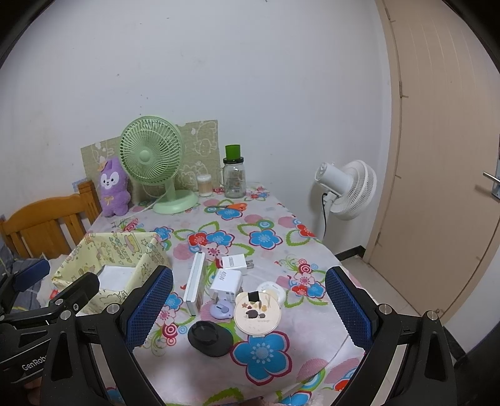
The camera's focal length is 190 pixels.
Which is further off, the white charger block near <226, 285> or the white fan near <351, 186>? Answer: The white fan
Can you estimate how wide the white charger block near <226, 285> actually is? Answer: Approximately 4.9 cm
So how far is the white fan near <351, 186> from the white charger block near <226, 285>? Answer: Approximately 69.1 cm
